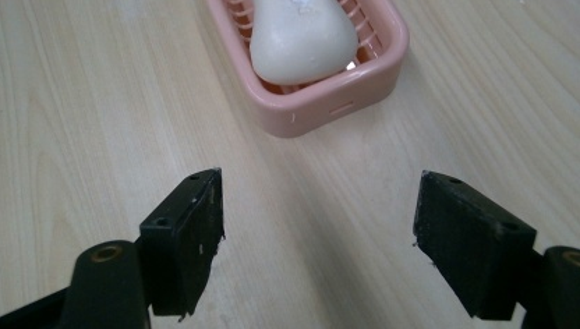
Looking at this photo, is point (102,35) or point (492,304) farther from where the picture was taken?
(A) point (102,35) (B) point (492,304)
A
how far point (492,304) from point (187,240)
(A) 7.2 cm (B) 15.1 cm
A
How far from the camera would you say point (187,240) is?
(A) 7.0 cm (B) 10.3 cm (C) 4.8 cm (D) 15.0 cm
A
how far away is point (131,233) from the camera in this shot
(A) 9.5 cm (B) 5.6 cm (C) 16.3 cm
C
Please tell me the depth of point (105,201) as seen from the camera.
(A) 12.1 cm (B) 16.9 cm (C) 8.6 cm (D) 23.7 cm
B
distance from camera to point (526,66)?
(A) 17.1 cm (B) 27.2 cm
A
